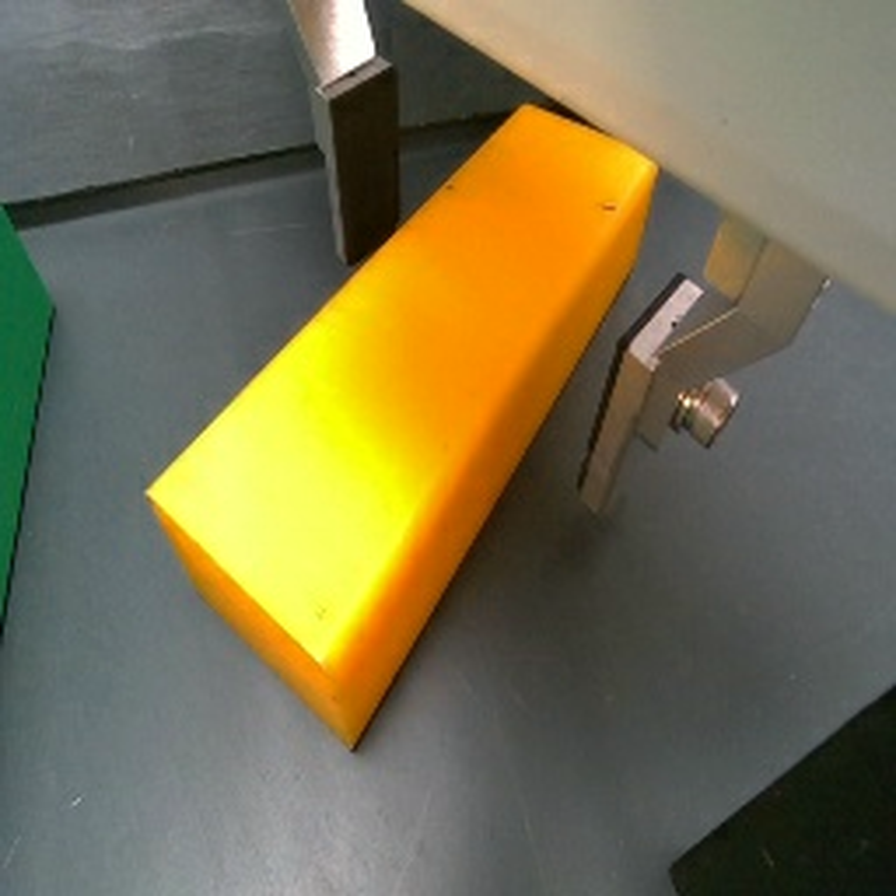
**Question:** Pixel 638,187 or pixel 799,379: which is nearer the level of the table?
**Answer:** Pixel 799,379

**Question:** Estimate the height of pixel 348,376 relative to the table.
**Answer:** About 3.2 centimetres

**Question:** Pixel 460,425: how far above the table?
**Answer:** About 3.1 centimetres

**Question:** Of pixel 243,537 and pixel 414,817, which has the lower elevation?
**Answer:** Pixel 414,817

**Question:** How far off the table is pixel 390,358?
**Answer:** About 3.2 centimetres

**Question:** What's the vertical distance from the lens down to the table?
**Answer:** About 11.6 centimetres

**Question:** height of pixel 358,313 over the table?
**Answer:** About 3.2 centimetres

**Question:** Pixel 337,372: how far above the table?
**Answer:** About 3.2 centimetres

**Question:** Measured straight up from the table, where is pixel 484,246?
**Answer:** About 3.2 centimetres

